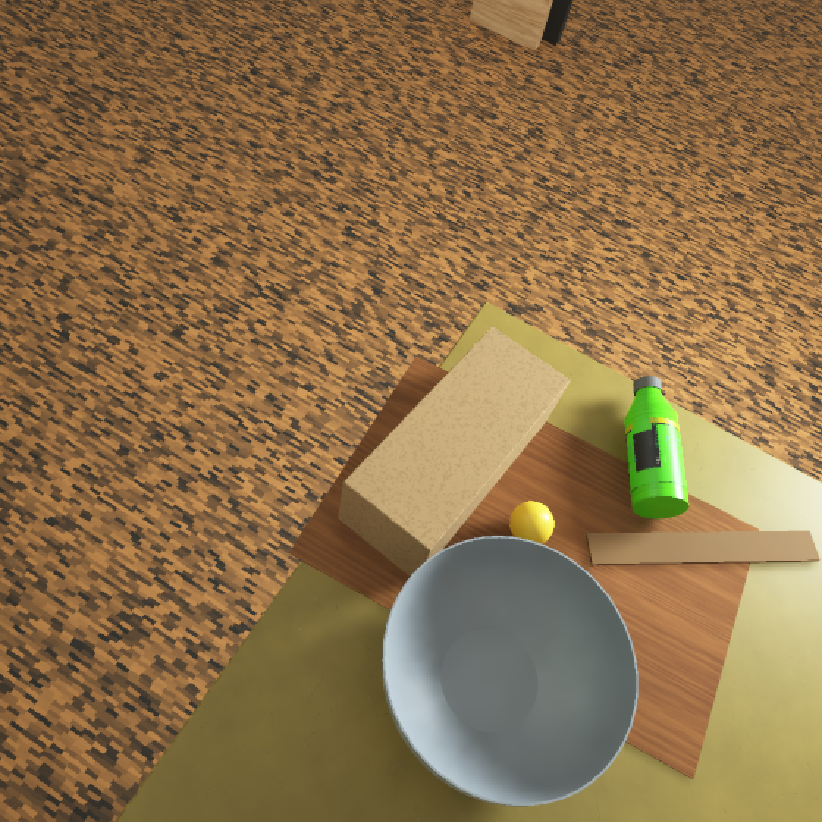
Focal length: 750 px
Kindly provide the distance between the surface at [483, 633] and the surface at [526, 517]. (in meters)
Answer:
Approximately 0.114 meters
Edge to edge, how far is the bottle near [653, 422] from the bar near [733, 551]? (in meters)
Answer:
Approximately 0.015 meters
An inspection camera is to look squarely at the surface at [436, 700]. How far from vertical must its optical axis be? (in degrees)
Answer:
Approximately 27°
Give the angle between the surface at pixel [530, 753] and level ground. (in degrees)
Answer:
Approximately 34°
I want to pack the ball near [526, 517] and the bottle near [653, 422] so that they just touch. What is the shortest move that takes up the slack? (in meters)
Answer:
Approximately 0.088 meters
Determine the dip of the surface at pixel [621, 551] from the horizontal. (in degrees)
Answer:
Approximately 0°
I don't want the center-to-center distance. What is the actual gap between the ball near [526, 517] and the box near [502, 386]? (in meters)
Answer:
Approximately 0.032 meters
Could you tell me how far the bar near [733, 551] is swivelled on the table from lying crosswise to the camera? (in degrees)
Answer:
Approximately 4°
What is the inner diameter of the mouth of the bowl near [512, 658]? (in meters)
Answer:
Approximately 0.206 meters
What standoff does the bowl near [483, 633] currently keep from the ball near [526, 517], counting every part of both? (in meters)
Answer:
Approximately 0.035 meters
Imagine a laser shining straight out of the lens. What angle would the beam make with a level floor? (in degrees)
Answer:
Approximately 58°
